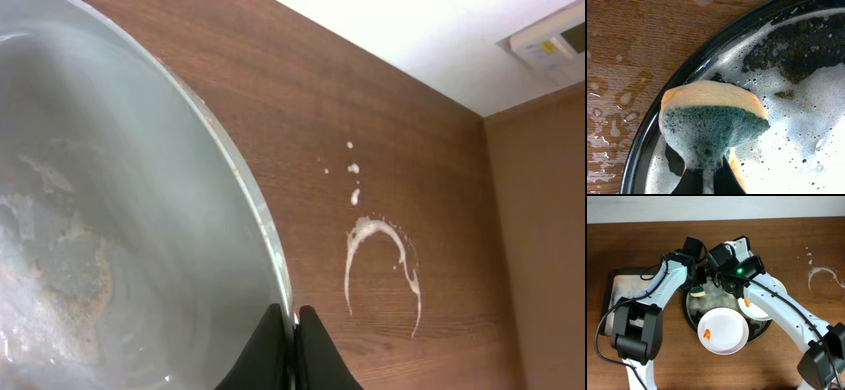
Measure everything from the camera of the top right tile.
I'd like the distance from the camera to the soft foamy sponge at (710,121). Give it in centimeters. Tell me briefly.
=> The distance from the camera to the soft foamy sponge at (710,121) is 7.7 centimeters.
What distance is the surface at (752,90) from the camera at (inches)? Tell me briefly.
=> The camera is separated from the surface at (752,90) by 5.3 inches.
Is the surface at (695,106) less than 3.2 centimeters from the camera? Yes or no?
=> no
